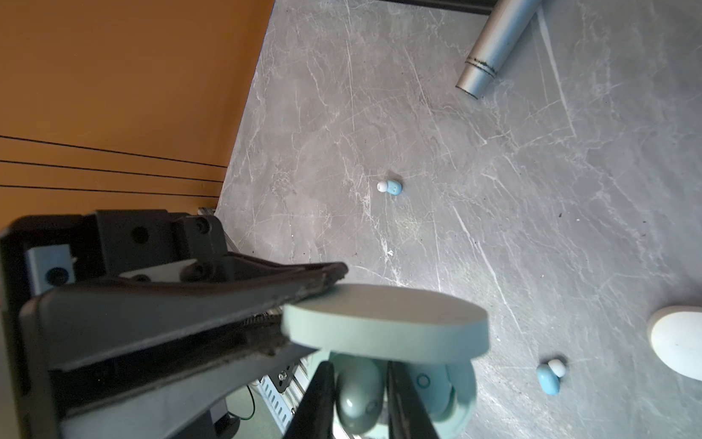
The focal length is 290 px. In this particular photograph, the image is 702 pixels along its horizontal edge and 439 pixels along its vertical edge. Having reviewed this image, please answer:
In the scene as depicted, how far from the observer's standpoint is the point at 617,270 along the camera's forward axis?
21.4 cm

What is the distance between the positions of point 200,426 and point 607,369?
281mm

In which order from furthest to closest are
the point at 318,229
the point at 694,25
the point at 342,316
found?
the point at 318,229, the point at 694,25, the point at 342,316

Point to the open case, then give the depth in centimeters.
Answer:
(456, 397), 9.1 centimeters

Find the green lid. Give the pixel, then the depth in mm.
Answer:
(385, 322), 67 mm

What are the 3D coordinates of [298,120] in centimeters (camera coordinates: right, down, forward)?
(-8.3, -14.6, 44.9)

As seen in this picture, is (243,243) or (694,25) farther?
(243,243)

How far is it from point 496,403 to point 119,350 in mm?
306

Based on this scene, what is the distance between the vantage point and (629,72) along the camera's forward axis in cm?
20.7

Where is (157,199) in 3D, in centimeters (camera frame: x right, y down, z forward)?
(-39.2, -4.0, 59.3)

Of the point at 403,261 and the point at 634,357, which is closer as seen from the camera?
the point at 634,357

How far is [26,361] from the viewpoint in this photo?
8.7 cm

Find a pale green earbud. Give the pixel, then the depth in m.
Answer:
[359, 399], 0.085 m

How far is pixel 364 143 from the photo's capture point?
1.202 ft

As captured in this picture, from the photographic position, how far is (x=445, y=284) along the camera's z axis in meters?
0.300

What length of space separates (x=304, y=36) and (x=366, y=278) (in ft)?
1.163

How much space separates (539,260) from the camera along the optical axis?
9.70 inches

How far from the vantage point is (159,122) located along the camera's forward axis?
20.77 inches

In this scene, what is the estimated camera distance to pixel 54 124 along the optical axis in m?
0.438

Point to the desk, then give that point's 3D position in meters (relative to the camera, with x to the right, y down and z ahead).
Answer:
(536, 186), at (0.164, -0.028, 0.247)

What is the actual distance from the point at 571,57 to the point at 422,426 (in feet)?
0.951
